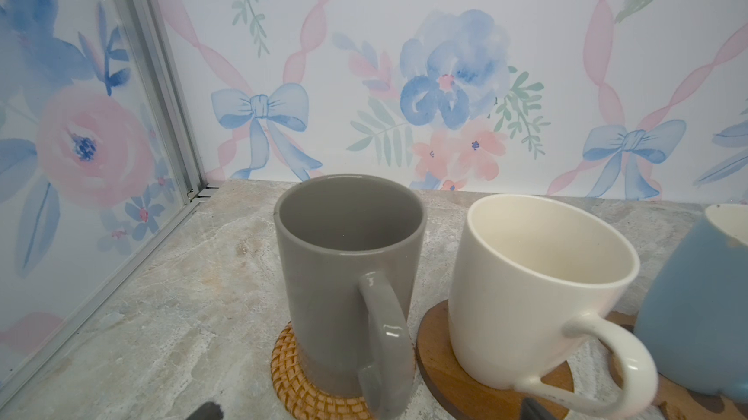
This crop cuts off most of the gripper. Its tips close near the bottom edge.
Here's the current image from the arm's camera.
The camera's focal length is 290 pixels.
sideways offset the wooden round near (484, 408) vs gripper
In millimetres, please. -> Right: 75 mm
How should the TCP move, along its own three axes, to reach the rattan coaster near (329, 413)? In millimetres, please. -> Left: 22 mm / down: 80 mm / forward: 56 mm
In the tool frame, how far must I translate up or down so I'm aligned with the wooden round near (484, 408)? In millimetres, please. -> Down: 79 mm
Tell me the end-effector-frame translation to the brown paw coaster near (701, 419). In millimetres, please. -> Right: 216 mm / down: 88 mm / forward: 58 mm
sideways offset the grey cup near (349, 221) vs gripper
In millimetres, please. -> Left: 10 mm
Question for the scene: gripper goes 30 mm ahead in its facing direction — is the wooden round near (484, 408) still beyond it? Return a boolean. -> True
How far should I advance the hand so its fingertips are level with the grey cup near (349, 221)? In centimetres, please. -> 11.0 cm
